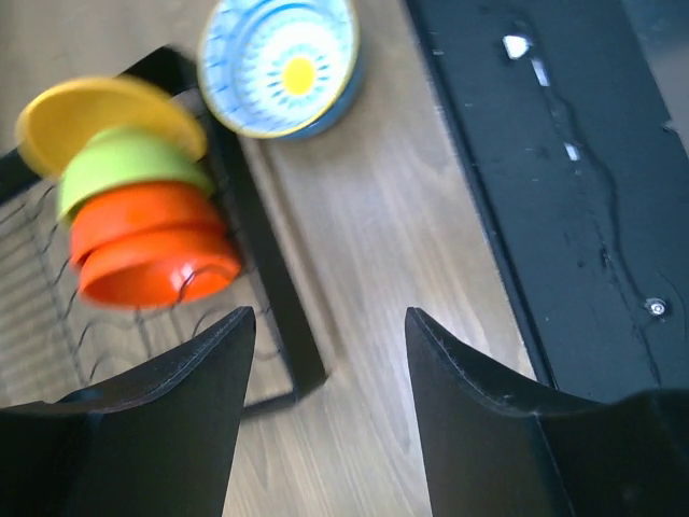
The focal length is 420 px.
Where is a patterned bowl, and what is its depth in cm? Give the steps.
Position in the image: (278, 61)
Edges: (199, 68), (361, 68)
Apparent size = 361 − 199 = 162 px
True size ≈ 12.1 cm
Distance = focal length × true size ÷ apparent size = 420 × 12.1 ÷ 162 = 31.4 cm
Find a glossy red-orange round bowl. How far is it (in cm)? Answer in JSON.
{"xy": [164, 268], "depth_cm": 34.6}
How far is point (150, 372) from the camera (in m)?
0.09
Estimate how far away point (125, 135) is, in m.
0.30
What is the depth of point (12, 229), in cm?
46.4
